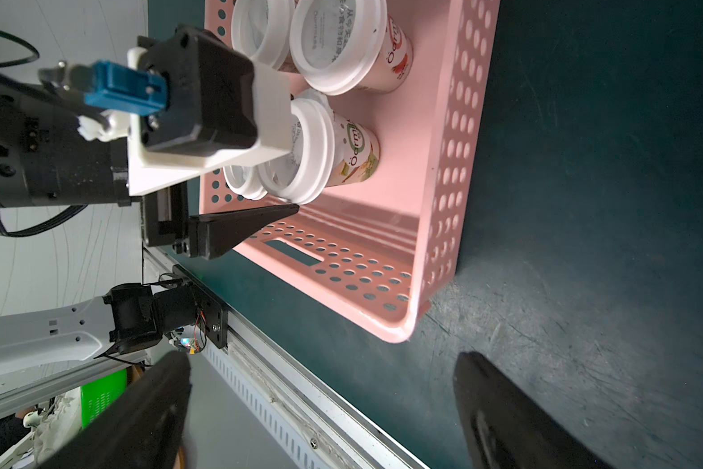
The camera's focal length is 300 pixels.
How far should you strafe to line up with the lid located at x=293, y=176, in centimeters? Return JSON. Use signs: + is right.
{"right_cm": -1.7}
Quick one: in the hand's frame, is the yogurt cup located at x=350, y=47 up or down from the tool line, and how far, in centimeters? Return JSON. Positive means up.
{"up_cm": 8.3}
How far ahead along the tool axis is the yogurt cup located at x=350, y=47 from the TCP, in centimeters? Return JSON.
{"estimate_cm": 14.0}
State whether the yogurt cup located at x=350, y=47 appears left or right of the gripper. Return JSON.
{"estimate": "right"}
